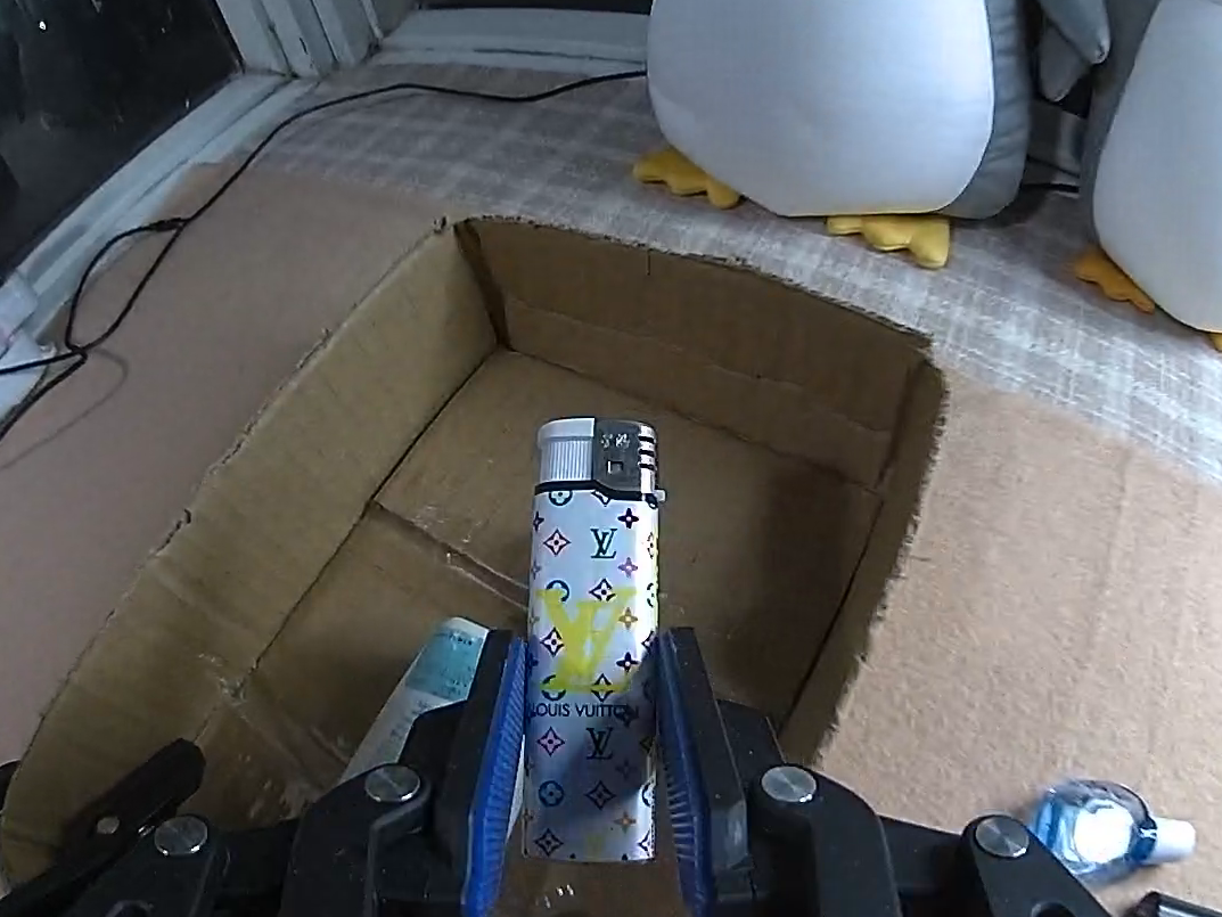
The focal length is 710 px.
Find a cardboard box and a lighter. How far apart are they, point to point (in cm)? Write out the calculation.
Cardboard box: at (367, 513), depth ≈ 23.9 cm
Lighter: at (595, 584), depth ≈ 12.1 cm
Difference across the image ≈ 7.9 cm
Depth difference = 23.9 - 12.1 = 11.8 cm
Distance = √(difference across the image² + depth difference²) = √(7.9² + 11.8²) = 14.2 cm
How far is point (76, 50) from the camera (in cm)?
35.0
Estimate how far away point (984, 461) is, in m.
0.215
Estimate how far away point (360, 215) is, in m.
0.352
